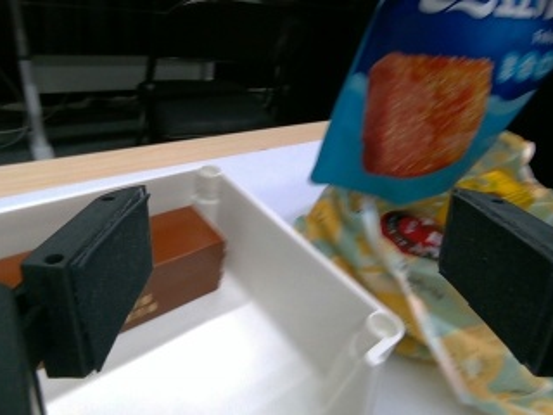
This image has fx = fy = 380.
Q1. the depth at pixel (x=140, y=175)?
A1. It's roughly 43.6 centimeters from the lens.

